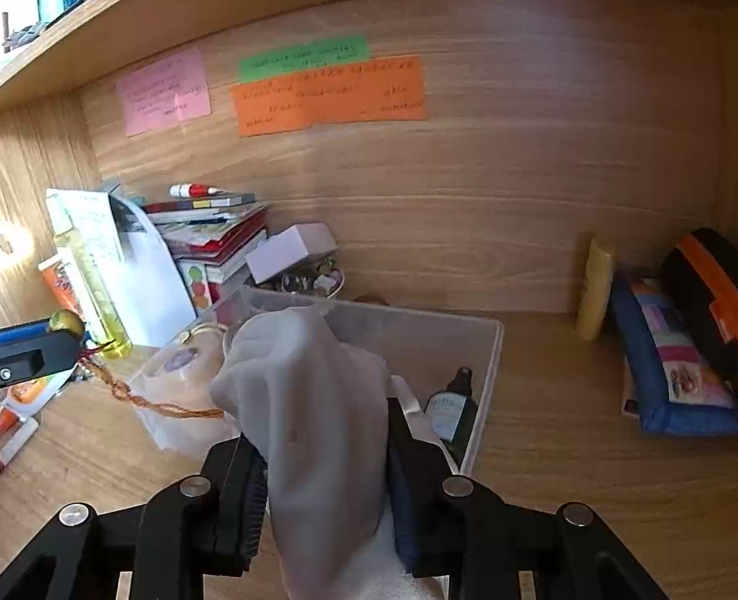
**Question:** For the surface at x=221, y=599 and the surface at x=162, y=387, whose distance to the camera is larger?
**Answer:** The surface at x=162, y=387.

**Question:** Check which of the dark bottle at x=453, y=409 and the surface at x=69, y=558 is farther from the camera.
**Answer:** The dark bottle at x=453, y=409.

